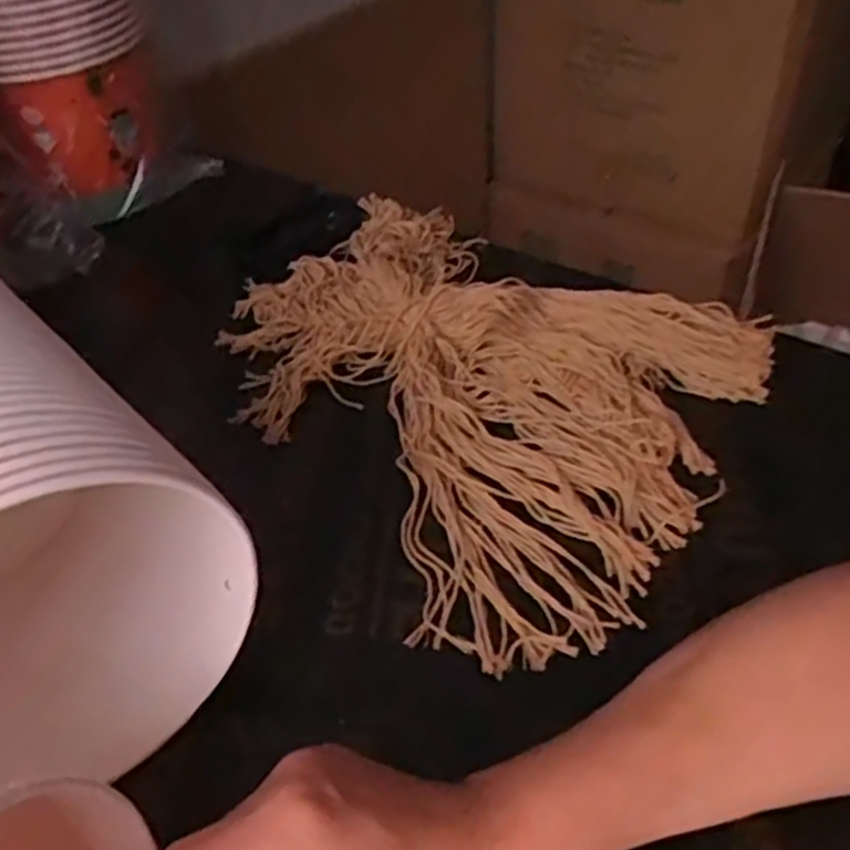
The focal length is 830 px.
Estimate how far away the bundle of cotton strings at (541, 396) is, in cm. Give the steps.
Edges: (218, 332), (717, 498)
Real size ≈ 33.3 cm
Apparent size = sqrt((717 - 218)^2 + (498 - 332)^2) = 526 px
Depth = focal length * real size / apparent size = 830 * 33.3 / 526 = 52.5 cm
